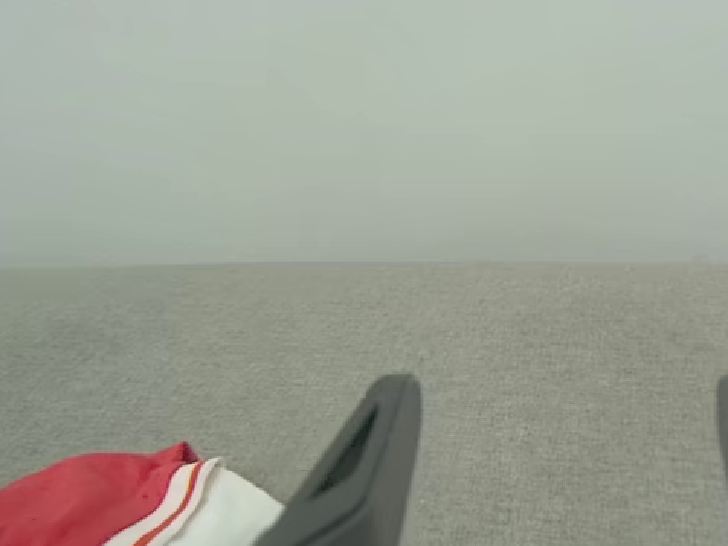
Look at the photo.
In the real scene, the point at 470,252 and the point at 113,325 are separated by 303 mm, point to point.
The camera's distance to the point at 505,35 comes out to 572 mm.
Compared with the point at 531,462, the point at 113,325 is farther from the lens by 191 mm.
